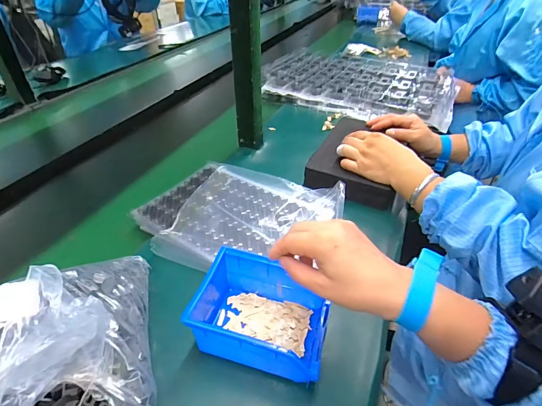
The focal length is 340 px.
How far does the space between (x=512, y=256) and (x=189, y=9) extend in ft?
8.069

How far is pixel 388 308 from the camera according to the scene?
0.264 meters

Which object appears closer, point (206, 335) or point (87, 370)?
point (87, 370)

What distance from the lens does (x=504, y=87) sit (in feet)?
3.267

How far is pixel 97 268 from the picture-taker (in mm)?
373

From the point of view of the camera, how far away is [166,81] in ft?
4.829

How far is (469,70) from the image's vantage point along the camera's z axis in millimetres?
1112

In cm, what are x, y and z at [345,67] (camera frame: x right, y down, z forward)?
(23.5, -42.6, 105.4)

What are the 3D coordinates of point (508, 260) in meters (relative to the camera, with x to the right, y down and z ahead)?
(0.285, 0.070, 0.403)

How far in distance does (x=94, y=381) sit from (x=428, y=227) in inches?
17.92

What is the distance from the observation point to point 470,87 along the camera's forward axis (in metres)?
1.106

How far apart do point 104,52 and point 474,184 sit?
168.0cm

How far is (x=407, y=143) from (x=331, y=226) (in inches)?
19.22

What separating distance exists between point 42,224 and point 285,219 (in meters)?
1.162

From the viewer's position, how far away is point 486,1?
1.165 meters

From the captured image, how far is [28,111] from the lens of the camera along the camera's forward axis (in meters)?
0.943

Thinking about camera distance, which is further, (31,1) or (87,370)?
(31,1)

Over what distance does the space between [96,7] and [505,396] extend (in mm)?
1995

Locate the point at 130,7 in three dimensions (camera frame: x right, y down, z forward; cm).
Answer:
(-58.0, -81.0, 138.8)

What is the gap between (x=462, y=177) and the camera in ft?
1.556

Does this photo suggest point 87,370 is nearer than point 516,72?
Yes

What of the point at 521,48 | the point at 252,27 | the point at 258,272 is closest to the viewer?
the point at 258,272

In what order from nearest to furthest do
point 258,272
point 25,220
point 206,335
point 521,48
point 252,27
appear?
point 206,335
point 258,272
point 252,27
point 521,48
point 25,220
